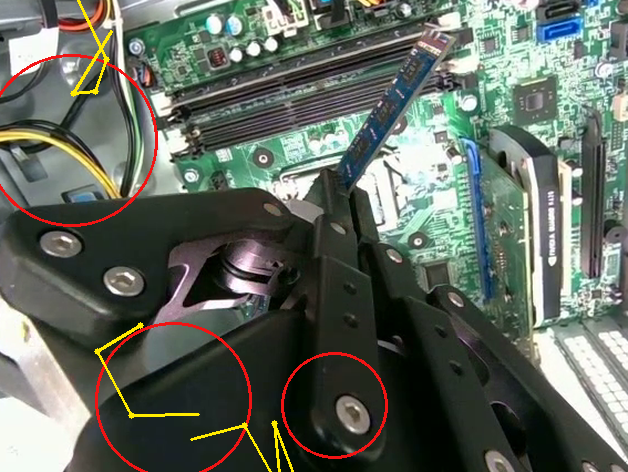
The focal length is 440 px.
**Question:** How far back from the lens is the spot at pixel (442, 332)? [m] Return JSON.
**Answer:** {"estimate_m": 0.100}

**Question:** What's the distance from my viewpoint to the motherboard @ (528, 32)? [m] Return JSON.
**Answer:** {"estimate_m": 0.211}

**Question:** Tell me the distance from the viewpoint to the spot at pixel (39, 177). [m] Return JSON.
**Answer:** {"estimate_m": 0.267}

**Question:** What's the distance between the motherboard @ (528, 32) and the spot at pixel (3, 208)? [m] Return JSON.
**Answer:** {"estimate_m": 0.305}

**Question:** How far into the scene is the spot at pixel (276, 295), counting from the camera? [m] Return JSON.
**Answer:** {"estimate_m": 0.119}

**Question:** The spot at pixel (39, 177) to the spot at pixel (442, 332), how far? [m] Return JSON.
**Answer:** {"estimate_m": 0.267}

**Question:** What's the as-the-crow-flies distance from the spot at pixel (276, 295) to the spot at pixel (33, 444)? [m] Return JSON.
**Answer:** {"estimate_m": 0.110}

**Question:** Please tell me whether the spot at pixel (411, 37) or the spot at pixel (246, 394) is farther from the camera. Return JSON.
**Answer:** {"estimate": "spot at pixel (411, 37)"}

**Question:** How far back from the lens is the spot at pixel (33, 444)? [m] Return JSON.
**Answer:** {"estimate_m": 0.152}

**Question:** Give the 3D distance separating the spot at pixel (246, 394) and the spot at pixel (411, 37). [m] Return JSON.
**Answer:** {"estimate_m": 0.185}

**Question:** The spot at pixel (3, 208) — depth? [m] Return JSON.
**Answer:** {"estimate_m": 0.256}

